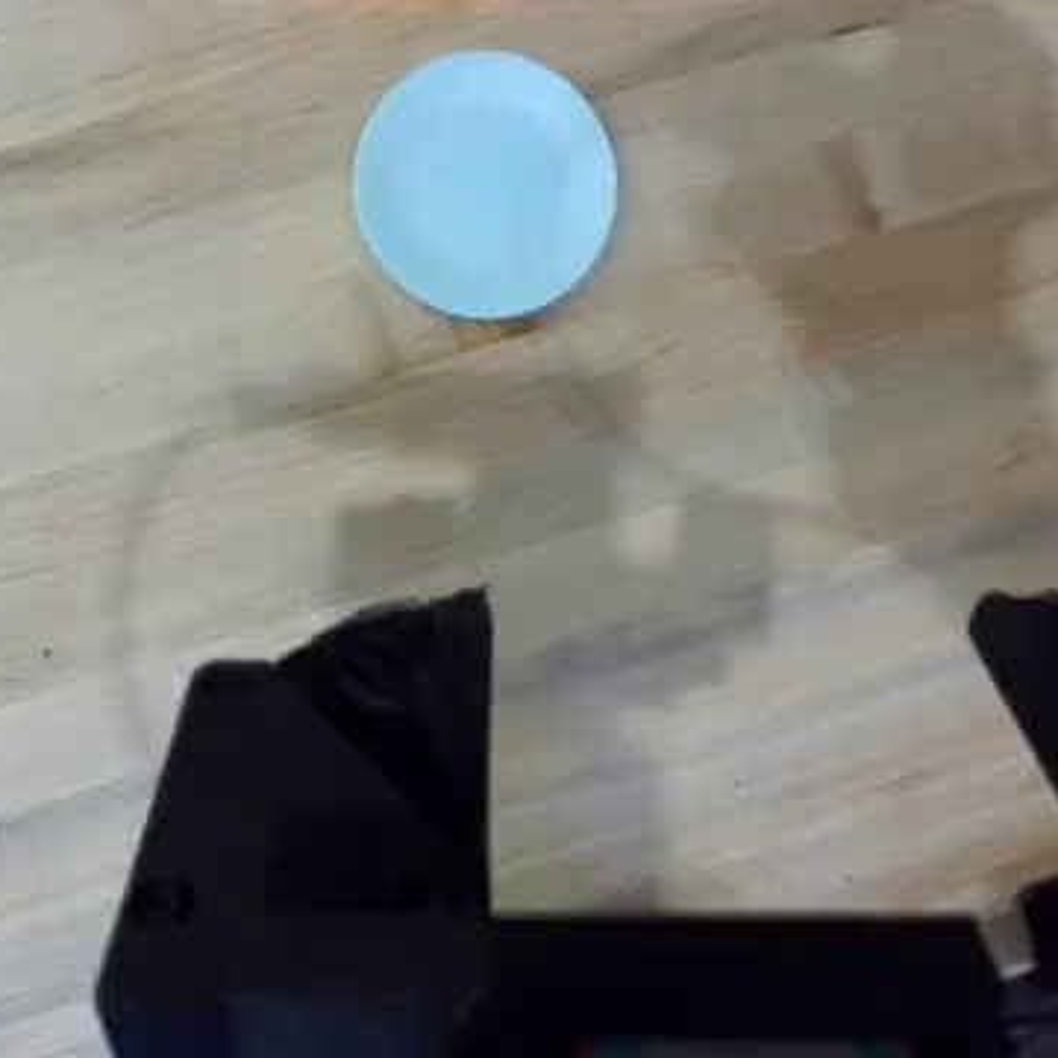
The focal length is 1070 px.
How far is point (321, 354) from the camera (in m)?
0.472
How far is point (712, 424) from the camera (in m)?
0.487
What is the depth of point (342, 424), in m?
0.475
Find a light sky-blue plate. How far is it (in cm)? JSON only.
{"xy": [483, 148], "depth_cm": 46.7}
